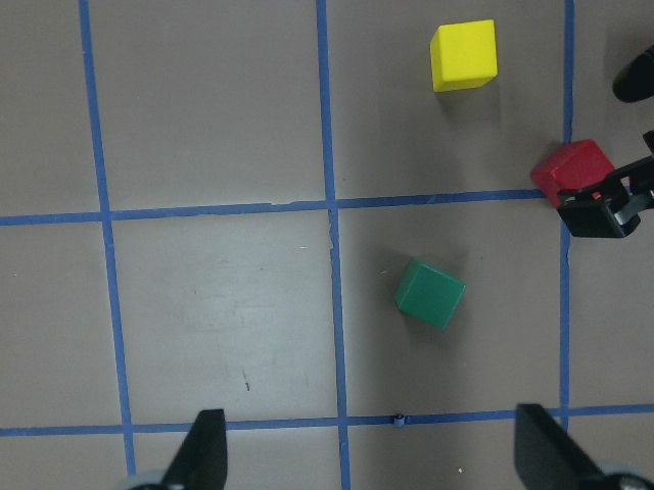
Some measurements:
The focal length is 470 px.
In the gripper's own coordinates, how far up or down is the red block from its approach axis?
up: 4.0 inches
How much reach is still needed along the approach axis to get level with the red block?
about 11.3 inches
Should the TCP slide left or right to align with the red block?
right
